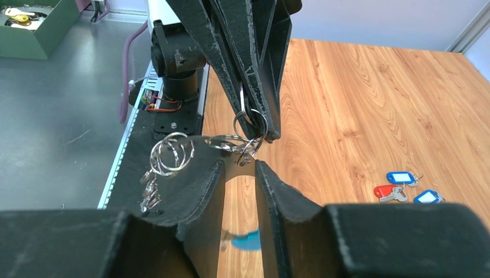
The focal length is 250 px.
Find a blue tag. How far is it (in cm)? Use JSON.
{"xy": [398, 178], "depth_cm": 42.0}
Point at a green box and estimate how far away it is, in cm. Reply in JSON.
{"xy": [24, 43], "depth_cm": 48.2}
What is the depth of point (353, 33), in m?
0.70
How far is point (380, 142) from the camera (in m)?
0.47
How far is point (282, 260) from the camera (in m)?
0.07
